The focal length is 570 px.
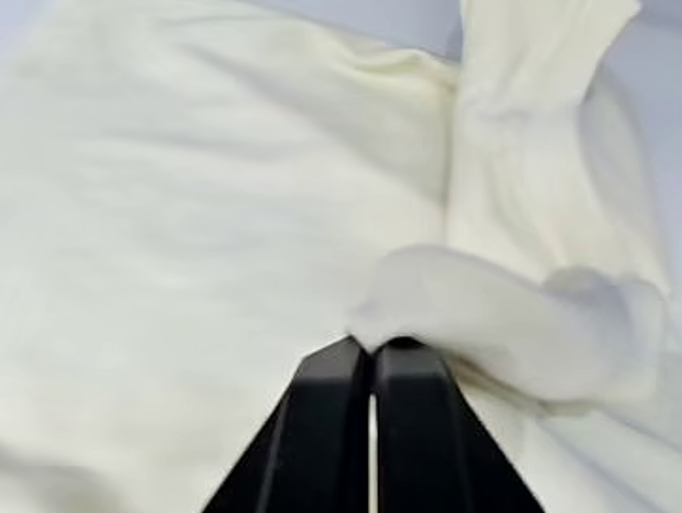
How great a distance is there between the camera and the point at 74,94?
0.290m

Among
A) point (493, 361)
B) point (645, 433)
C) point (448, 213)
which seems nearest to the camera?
point (493, 361)

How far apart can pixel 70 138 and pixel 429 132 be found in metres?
0.159

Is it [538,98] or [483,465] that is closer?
[483,465]

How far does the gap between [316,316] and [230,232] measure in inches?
2.11

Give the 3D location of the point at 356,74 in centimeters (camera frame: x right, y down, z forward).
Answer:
(0.9, -9.4, 31.9)

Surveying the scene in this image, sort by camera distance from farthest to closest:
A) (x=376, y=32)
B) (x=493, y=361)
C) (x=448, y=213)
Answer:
1. (x=376, y=32)
2. (x=448, y=213)
3. (x=493, y=361)

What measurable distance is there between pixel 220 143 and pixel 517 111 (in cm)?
13.1

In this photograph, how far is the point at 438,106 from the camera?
302mm

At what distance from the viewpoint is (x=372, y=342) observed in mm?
91

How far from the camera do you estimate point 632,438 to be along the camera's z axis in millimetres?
167

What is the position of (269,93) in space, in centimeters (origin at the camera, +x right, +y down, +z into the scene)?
(-3.3, -7.8, 30.2)

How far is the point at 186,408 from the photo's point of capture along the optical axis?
18.4 cm

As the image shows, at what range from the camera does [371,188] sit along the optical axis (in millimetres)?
260

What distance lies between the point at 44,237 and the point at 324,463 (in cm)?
19.9

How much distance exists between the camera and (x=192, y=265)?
8.86 inches

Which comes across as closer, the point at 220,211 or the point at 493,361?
the point at 493,361

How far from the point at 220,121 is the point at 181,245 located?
0.078 m

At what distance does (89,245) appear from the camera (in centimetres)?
22.8

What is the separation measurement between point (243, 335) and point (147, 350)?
0.102ft

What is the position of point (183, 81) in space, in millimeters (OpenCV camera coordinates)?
(-74, -82, 303)

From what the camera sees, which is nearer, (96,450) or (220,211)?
(96,450)

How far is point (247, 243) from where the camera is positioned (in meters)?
0.235
